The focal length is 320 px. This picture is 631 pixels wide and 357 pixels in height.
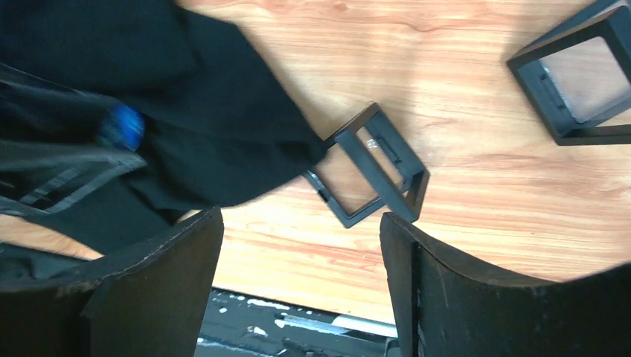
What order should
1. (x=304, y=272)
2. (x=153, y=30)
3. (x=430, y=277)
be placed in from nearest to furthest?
1. (x=430, y=277)
2. (x=153, y=30)
3. (x=304, y=272)

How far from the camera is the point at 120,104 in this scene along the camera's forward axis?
25.4 cm

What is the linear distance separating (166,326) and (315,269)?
0.687ft

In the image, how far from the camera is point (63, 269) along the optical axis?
0.36m

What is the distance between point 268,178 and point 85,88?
0.548 ft

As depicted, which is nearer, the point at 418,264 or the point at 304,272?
the point at 418,264

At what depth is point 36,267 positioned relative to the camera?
0.37 metres

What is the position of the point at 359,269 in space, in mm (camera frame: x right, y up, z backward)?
(42, -83, -284)

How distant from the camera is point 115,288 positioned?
0.229 ft

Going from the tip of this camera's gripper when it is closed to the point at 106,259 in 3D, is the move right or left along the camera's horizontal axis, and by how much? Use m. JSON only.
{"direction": "left", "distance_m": 0.052}

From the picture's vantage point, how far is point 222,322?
0.34m

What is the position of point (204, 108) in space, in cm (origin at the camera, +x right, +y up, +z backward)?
(-8.7, 5.5, -25.6)

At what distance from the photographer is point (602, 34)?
0.15m

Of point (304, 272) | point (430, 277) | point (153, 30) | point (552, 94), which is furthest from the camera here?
point (304, 272)

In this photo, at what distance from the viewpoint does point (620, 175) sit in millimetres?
221

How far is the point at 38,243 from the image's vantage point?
36.3 cm

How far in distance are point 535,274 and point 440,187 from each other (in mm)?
103

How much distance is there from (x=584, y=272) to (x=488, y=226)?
8.0 cm

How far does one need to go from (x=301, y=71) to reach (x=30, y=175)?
7.91 inches

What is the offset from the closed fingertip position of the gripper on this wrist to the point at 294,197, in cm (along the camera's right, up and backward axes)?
(-1.0, 0.0, -12.9)

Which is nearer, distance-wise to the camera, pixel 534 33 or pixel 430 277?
pixel 430 277

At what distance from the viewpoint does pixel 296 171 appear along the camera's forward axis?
26.0 centimetres

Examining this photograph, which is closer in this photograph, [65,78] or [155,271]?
[155,271]

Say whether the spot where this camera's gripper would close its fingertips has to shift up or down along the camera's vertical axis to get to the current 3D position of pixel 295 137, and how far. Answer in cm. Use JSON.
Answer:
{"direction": "up", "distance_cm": 4.8}

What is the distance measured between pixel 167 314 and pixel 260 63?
198 millimetres

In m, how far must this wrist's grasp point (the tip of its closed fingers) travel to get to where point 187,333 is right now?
0.07

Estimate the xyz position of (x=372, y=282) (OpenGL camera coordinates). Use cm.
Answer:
(5.4, -9.5, -28.4)
